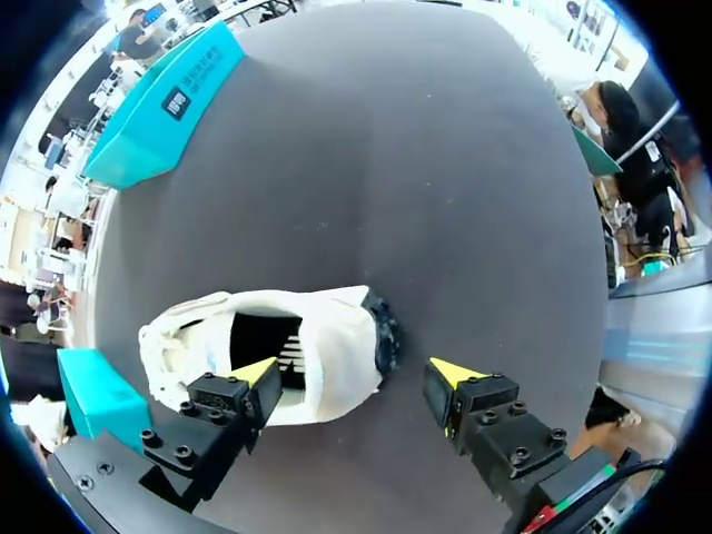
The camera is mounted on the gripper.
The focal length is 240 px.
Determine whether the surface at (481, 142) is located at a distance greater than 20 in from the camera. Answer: no
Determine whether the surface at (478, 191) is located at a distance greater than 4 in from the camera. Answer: yes
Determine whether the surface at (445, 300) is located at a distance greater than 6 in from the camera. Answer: yes
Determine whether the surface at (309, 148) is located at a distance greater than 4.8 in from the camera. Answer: yes
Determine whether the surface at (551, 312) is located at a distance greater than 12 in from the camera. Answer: no
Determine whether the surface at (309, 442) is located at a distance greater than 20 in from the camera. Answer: no
